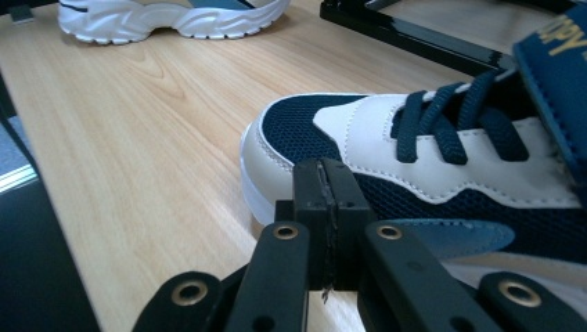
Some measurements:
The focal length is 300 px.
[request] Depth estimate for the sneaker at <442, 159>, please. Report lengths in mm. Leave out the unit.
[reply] 114
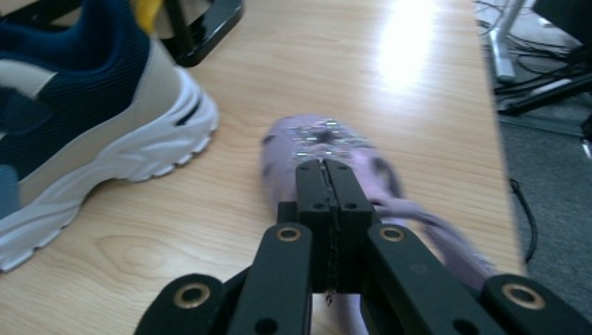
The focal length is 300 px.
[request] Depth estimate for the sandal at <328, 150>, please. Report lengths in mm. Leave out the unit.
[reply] 163
